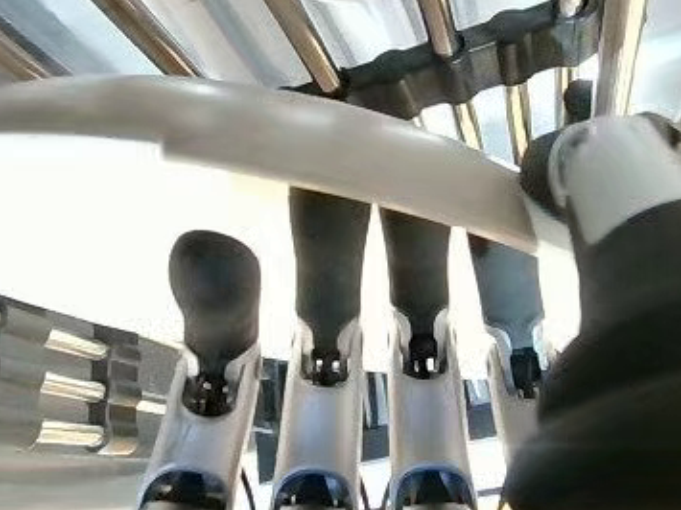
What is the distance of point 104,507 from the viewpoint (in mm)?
282

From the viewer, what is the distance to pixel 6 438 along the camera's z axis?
0.626ft

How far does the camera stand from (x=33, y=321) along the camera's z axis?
8.13 inches

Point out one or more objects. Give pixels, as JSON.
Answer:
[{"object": "plate", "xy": [56, 179]}]

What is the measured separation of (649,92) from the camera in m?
0.330
